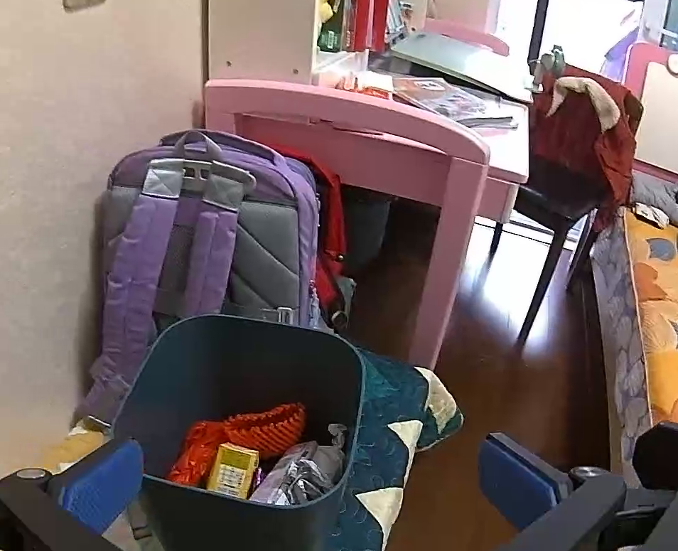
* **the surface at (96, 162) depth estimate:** 27.4 in
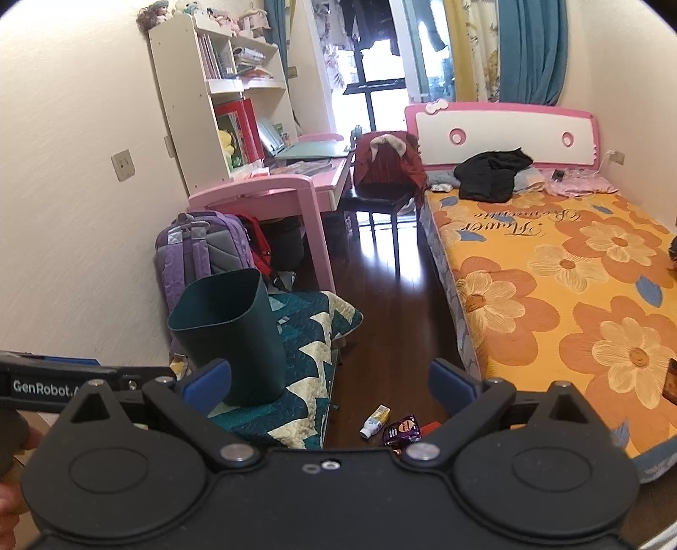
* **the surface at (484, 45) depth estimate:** 57.8 in
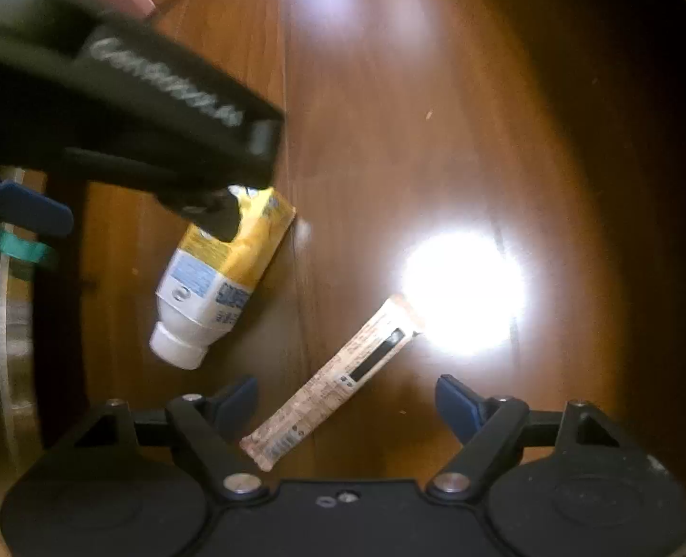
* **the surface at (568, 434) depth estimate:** 2.6 in
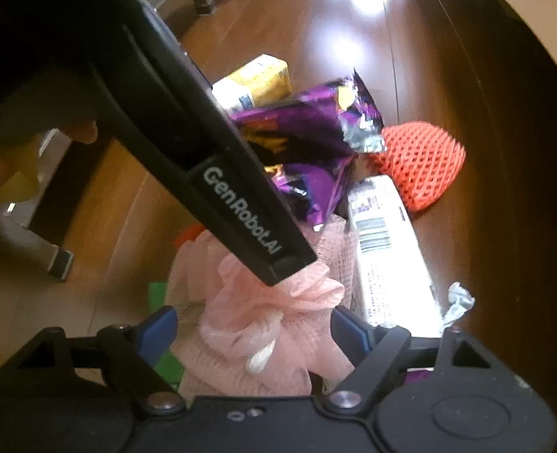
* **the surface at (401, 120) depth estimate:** 13.4 in
